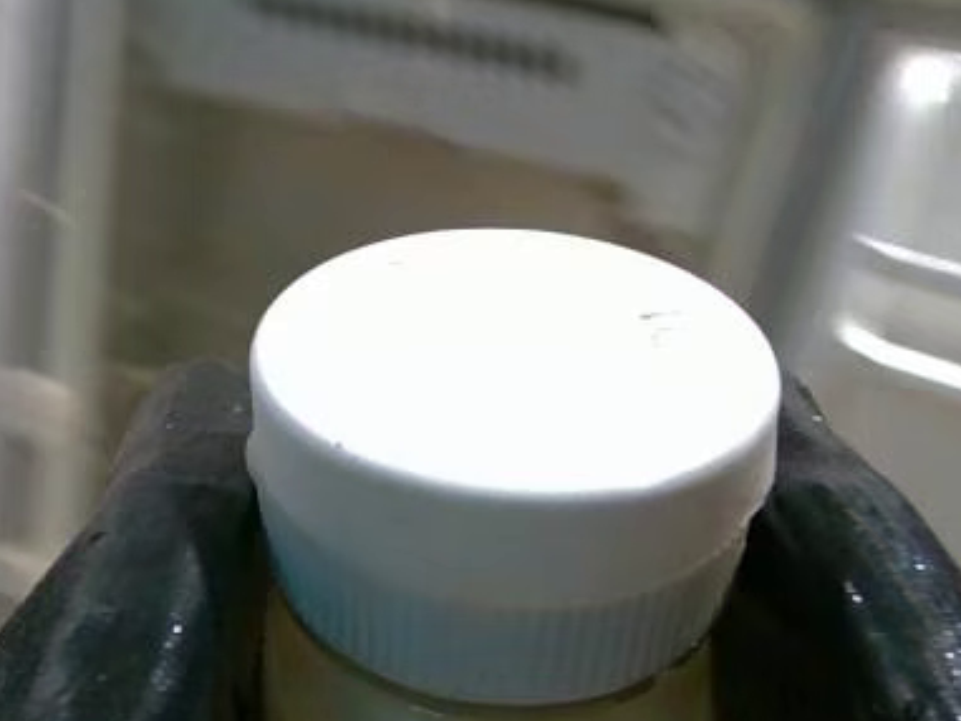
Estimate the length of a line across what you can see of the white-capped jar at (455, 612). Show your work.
True size ≈ 3.0 cm
Endpoints: (270, 611), (714, 614)
Apparent size = √((714 − 270)² + (614 − 611)²) = 444 px
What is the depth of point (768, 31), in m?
0.557
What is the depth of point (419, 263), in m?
0.080
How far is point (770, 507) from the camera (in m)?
0.070
